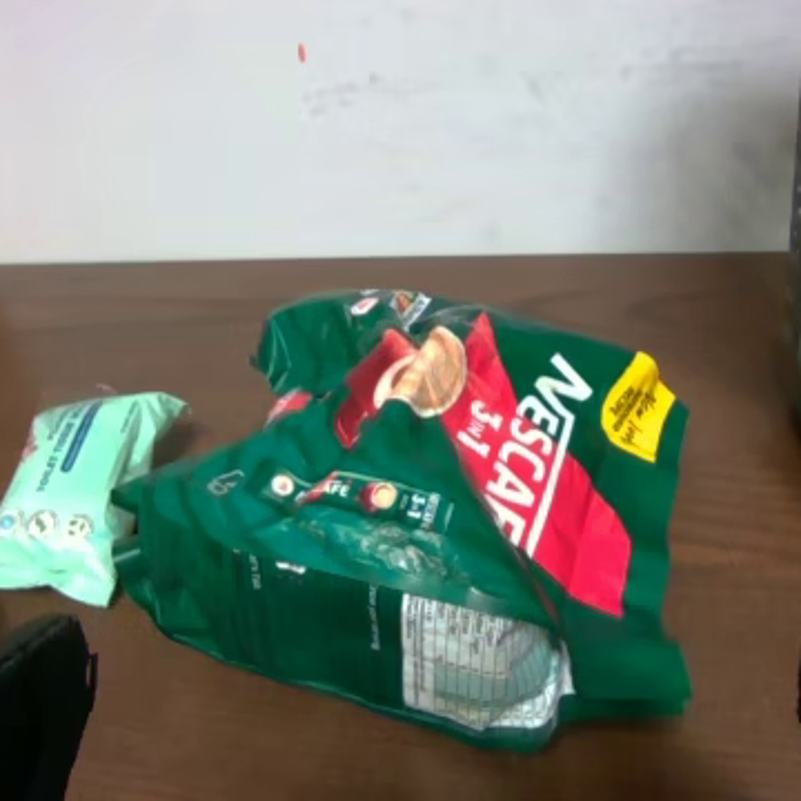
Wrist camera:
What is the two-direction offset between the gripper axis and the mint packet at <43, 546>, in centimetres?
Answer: Left by 18.2 cm; down by 13.0 cm.
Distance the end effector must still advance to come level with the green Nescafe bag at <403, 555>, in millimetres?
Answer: 117 mm.
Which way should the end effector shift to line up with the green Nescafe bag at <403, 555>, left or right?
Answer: Left.
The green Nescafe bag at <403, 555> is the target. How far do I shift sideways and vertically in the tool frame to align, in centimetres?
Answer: Left by 1.3 cm; down by 7.5 cm.
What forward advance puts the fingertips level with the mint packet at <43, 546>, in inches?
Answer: 7.6 in.
